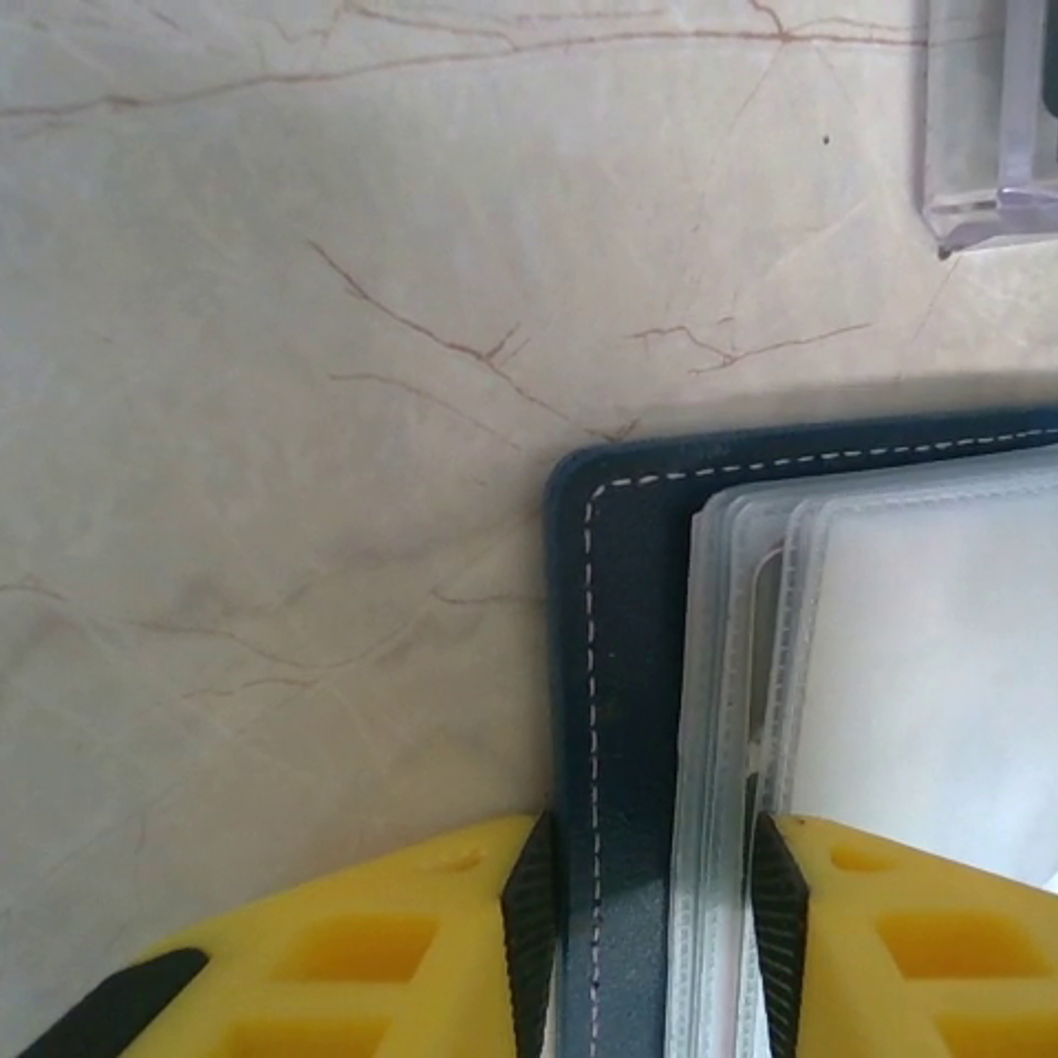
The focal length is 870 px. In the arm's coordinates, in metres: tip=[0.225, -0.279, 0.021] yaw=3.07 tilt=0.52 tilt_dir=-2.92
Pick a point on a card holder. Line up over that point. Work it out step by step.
Card holder: at (620, 664)
Spot straight below the gripper: (656, 859)
Offset right in the picture ~ -0.003 m
Offset up in the picture ~ 0.024 m
Picture right, in the arm's axes = (cos(yaw), sin(yaw)) = (cos(3.07), sin(3.07)) = (-0.997, 0.072)
Picture up, in the arm's axes = (-sin(yaw), cos(yaw)) = (-0.072, -0.997)
Move = offset right * picture right + offset up * picture up = -0.003 * (-0.997, 0.072) + 0.024 * (-0.072, -0.997) = (0.001, -0.024) m
New position = tip + move = (0.225, -0.279) + (0.001, -0.024) = (0.226, -0.303) m
Distance to move = sqrt(0.001**2 + (-0.024)**2) = 0.024 m
Lined up already (within 0.02 m)? 0.024 >= 0.02, so no
